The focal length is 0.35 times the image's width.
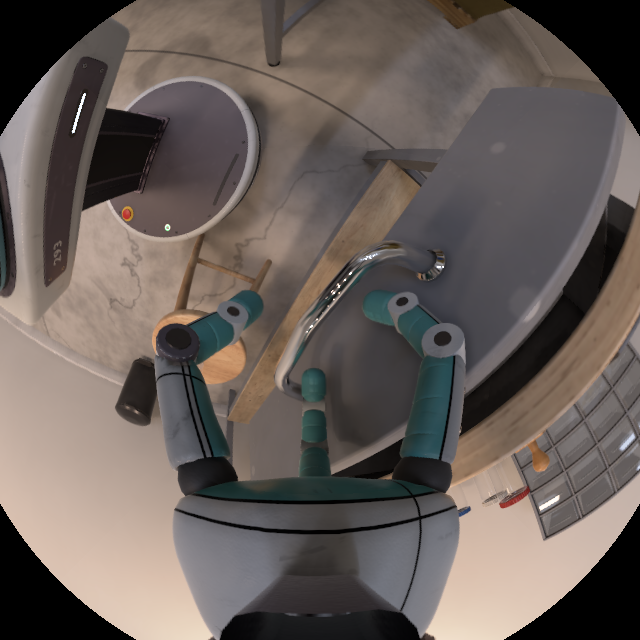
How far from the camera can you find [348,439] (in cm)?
11.9

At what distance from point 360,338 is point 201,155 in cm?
61.0

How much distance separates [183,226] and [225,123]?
312 mm

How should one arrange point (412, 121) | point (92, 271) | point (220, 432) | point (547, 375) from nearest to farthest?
point (220, 432), point (547, 375), point (412, 121), point (92, 271)

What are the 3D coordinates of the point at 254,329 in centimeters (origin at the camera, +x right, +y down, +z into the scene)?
(-33.7, 4.9, 111.1)

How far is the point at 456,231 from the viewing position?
97 mm

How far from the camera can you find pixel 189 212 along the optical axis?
0.497m

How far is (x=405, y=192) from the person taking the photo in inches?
22.01

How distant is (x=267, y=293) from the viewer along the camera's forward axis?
992mm

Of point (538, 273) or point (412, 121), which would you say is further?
point (412, 121)

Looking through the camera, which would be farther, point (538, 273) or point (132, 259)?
point (132, 259)

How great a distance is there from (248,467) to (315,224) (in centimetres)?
154.7

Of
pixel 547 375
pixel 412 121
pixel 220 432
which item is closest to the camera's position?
pixel 220 432

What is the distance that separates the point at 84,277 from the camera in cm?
68.5

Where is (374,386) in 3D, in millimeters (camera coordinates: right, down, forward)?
(30, 37, 118)

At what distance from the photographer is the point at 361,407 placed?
121 mm

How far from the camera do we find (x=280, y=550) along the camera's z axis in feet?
0.060

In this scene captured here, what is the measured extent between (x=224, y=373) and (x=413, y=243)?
647mm

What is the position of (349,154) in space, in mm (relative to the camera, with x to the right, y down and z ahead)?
(109, -613, 661)

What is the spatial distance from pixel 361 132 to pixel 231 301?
2.879 ft

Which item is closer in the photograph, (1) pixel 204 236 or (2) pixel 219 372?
(2) pixel 219 372

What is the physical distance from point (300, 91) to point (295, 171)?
1.067 ft

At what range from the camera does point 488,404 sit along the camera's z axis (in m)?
0.347
